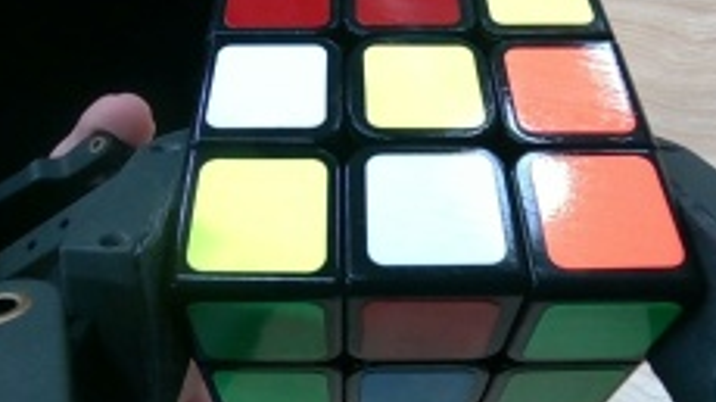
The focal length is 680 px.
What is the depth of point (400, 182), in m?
0.080
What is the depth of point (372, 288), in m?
0.072
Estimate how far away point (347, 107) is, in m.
0.087
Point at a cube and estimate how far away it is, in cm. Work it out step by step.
Pixel: (424, 88)
Edges: (186, 207), (672, 197)
Size in pixels = √((672 - 186)² + (207 - 197)²) = 486 px
True size ≈ 5.7 cm
Distance from the camera = focal length × true size / size in pixels = 680 × 5.7 / 486 = 8.0 cm
